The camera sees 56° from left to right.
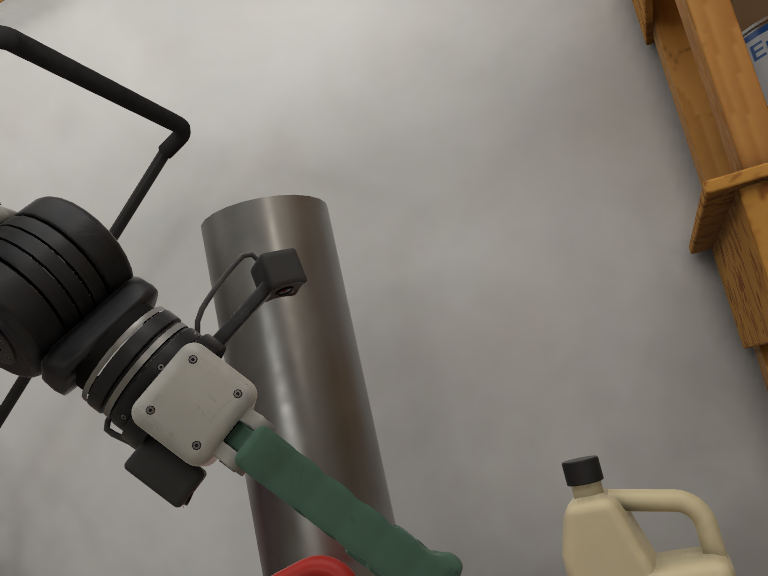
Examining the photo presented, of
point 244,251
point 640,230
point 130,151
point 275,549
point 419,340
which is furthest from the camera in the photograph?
point 130,151

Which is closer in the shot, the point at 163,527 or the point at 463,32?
the point at 463,32

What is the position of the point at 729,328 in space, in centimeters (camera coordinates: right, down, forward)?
(51.9, 6.1, 107.8)

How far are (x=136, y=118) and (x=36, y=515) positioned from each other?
2.838ft

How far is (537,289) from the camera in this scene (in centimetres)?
118.7

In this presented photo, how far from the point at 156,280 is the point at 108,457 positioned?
37.3 cm

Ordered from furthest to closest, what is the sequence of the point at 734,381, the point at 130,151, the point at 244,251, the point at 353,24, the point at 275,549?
1. the point at 130,151
2. the point at 353,24
3. the point at 734,381
4. the point at 244,251
5. the point at 275,549

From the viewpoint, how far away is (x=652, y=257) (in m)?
1.128

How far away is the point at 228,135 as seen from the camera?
1.440m

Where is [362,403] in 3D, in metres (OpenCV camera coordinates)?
(-0.028, 0.152, 0.948)

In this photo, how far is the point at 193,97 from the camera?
148.1 centimetres

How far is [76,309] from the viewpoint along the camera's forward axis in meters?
0.367

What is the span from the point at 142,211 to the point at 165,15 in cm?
42.4

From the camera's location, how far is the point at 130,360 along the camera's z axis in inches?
13.99

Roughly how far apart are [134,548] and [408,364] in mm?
677

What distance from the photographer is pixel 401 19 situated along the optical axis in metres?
1.329

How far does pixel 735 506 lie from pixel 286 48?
1120mm

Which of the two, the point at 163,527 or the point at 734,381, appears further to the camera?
the point at 163,527

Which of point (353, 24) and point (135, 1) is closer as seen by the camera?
point (353, 24)

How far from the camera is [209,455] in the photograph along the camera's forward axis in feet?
1.108

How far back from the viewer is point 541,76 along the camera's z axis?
4.011ft

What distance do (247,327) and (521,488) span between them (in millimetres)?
538

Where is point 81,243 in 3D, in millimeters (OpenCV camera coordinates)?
(-156, -23, 370)
